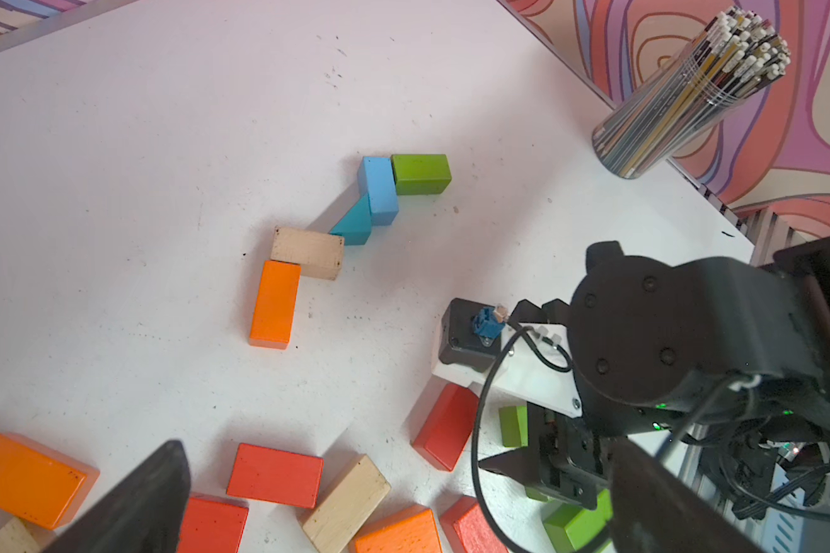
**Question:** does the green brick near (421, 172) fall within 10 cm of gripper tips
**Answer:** no

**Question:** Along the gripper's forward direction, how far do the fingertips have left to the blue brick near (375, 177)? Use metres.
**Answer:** Close to 0.317 m.

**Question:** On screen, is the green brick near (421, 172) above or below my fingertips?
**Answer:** In the photo, the green brick near (421, 172) is above the fingertips.

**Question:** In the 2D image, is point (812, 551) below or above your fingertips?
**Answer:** Point (812, 551) appears below the fingertips in the 2D image.

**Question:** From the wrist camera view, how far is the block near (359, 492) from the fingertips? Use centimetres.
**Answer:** Looks like 23.5 cm.

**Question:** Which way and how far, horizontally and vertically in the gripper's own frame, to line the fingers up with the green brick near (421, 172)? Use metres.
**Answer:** You'd move 0.029 m to the right and 0.059 m down.

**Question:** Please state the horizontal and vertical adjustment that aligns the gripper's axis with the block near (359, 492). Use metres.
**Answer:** Aligning the claw with the block near (359, 492) in the gripper's frame takes 0.023 m to the left and 0.201 m down.

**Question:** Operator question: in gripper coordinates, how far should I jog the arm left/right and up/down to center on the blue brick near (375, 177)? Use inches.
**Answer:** In the gripper's own frame, pointing the fingers straight at the blue brick near (375, 177) calls for a shift of 0.6 in to the left and 2.3 in down.

